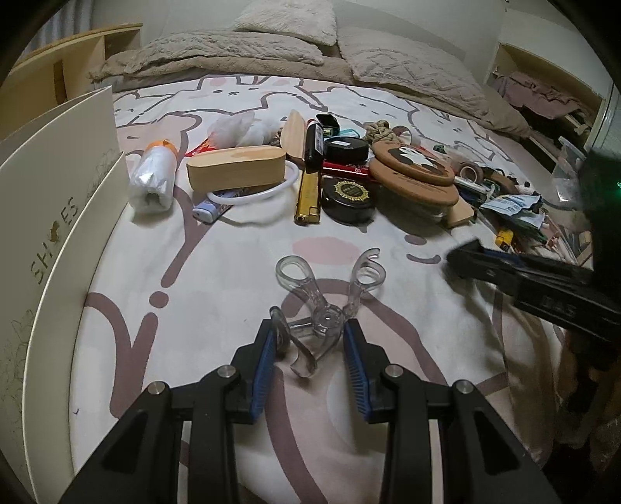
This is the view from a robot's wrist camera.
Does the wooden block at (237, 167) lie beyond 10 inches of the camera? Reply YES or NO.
NO
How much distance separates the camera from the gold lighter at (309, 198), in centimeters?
19.7 centimeters or so.
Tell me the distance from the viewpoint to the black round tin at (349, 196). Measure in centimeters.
19.1 centimeters, roughly.
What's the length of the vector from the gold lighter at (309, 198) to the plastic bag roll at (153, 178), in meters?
Straight line: 0.132 meters.
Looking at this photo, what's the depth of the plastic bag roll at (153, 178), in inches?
Roughly 5.9 inches.
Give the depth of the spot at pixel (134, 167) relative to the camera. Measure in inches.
The spot at pixel (134, 167) sits about 8.6 inches away.
